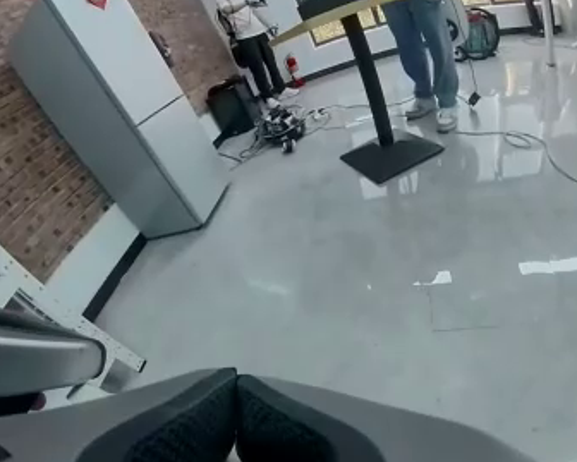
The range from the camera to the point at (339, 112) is 2.02 metres.
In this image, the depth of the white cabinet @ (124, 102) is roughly 0.95 metres.
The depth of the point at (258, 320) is 0.84 metres.
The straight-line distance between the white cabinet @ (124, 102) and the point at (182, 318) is 1.00 metres.
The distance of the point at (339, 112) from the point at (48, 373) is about 2.25 metres.
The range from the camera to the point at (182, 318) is 0.96 metres.
